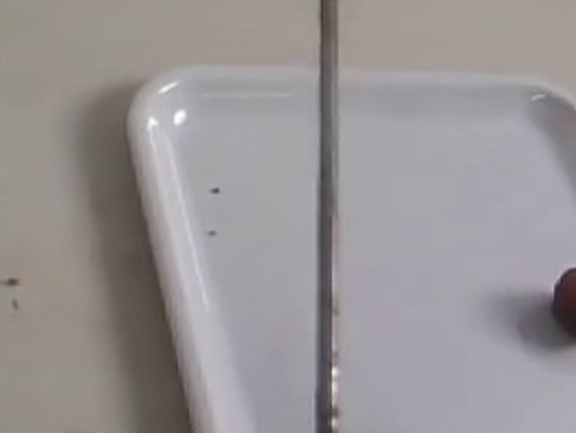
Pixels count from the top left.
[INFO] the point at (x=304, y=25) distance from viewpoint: 418 mm
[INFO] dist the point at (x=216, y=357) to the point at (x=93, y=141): 87 mm
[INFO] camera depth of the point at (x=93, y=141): 352 mm
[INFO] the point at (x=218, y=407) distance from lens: 300 mm
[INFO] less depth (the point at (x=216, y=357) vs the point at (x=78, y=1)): the point at (x=216, y=357)
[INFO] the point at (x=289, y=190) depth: 363 mm
